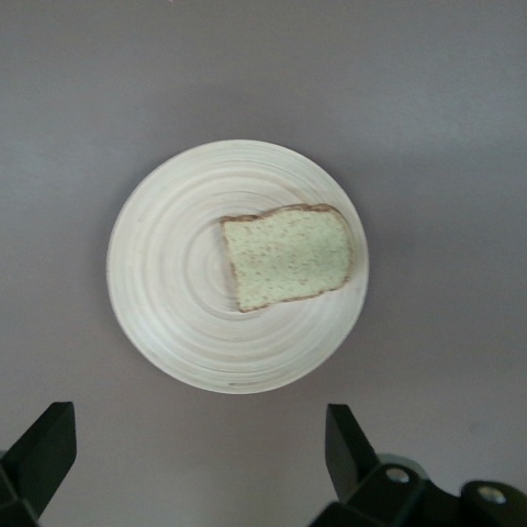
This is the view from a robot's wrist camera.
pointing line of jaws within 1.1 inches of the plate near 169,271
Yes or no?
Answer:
no
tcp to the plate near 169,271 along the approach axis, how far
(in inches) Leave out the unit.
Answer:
14.0
